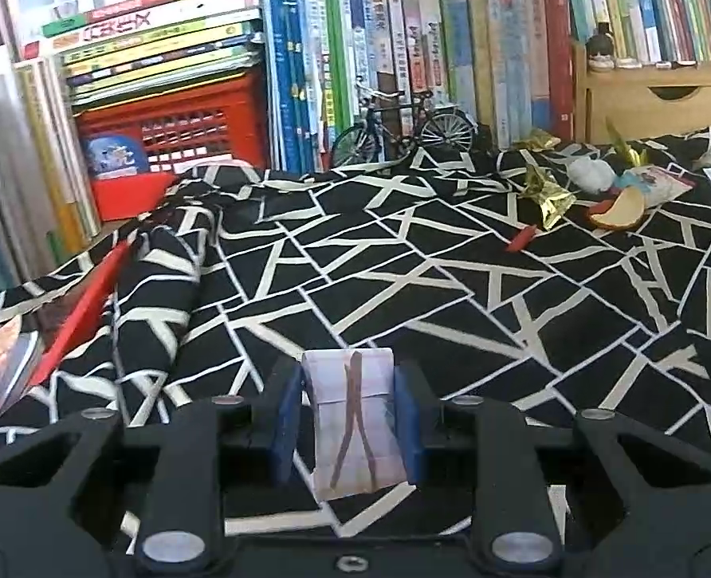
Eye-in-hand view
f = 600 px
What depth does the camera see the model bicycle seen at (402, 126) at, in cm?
68.1 cm.
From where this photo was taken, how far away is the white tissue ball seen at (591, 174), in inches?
22.4 in.
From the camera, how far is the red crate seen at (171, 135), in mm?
639 mm.
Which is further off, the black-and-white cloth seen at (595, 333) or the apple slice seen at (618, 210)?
The apple slice.
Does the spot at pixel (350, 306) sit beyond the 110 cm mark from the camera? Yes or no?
No.
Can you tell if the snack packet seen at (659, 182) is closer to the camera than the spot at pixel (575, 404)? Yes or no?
No.
